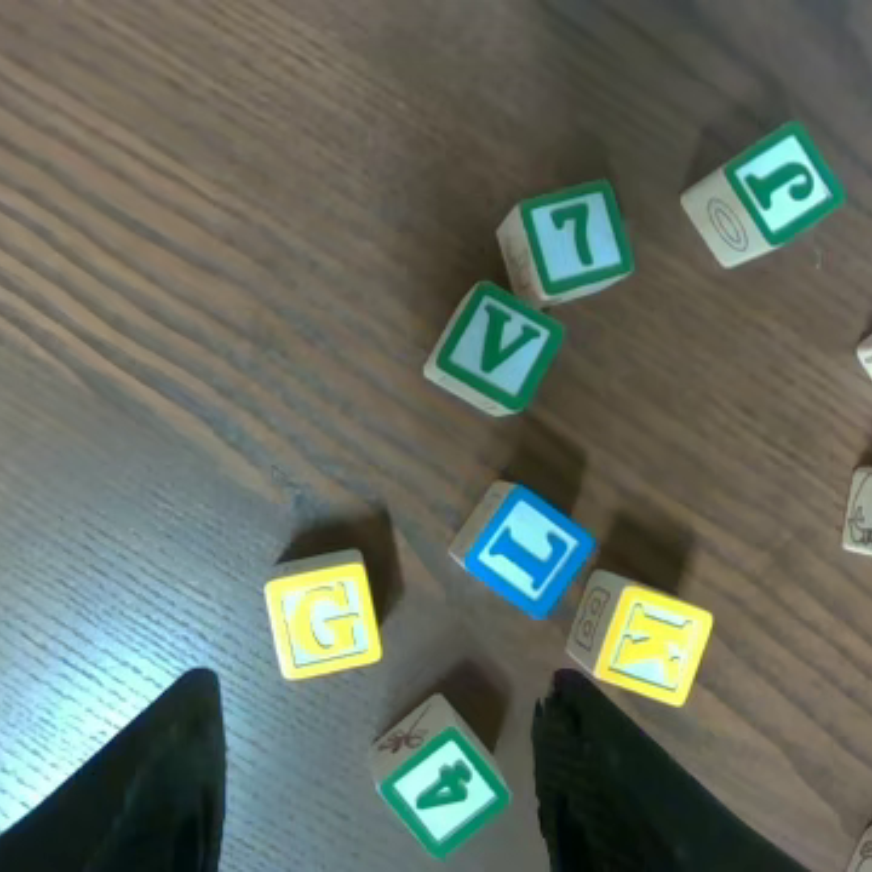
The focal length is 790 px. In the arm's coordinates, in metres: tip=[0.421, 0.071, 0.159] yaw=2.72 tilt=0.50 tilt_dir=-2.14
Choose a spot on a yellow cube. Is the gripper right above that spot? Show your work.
Yellow cube: pixel (316, 589)
Going straight down, the gripper lands at: (332, 568)
Offset right in the picture ≈ -0.005 m
Offset up in the picture ≈ -0.007 m
Picture right, in the arm's axes = (cos(yaw), sin(yaw)) = (cos(2.72), sin(2.72)) = (-0.912, 0.409)
Picture up, in the arm's axes = (-sin(yaw), cos(yaw)) = (-0.409, -0.912)
Move = offset right · picture right + offset up · picture up = -0.005 · (-0.912, 0.409) + (-0.007) · (-0.409, -0.912) = (0.007, 0.004) m
New position = tip + move = (0.421, 0.071) + (0.007, 0.004) = (0.428, 0.075) m
Length of the move = √(0.007² + 0.004²) = 0.008 m
Lined up (within 0.02 m)? 0.008 < 0.02, so yes
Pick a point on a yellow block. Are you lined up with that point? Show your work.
Yellow block: pixel (662, 628)
Going straight down, the gripper lands at: (332, 568)
Offset right in the picture ≈ 0.100 m
Offset up in the picture ≈ -0.018 m
Picture right, in the arm's axes = (cos(yaw), sin(yaw)) = (cos(2.72), sin(2.72)) = (-0.912, 0.409)
Picture up, in the arm's axes = (-sin(yaw), cos(yaw)) = (-0.409, -0.912)
Move = offset right · picture right + offset up · picture up = 0.100 · (-0.912, 0.409) + (-0.018) · (-0.409, -0.912) = (-0.084, 0.057) m
New position = tip + move = (0.421, 0.071) + (-0.084, 0.057) = (0.337, 0.128) m
Length of the move = √((-0.084)² + 0.057²) = 0.102 m
Lined up (within 0.02 m)? 0.102 ≥ 0.02, so no
